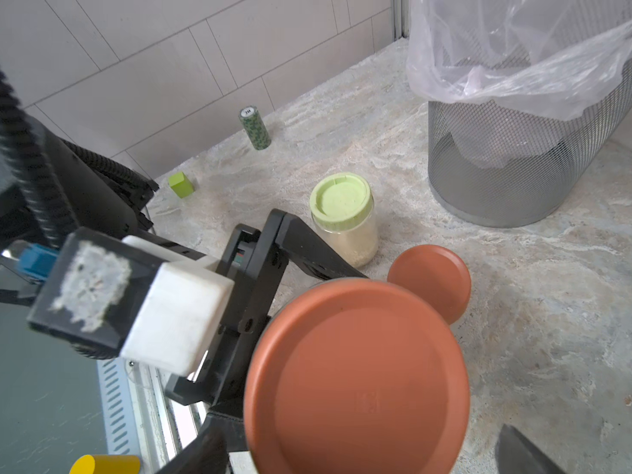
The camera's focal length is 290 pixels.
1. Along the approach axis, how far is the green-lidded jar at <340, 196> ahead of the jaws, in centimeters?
32.2 centimeters or so.
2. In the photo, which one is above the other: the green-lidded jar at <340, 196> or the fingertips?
In the photo, the green-lidded jar at <340, 196> is above the fingertips.
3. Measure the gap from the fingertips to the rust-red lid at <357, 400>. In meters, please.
About 0.012 meters straight-line.
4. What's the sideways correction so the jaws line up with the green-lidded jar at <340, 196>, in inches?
It comes to 0.9 inches to the left.
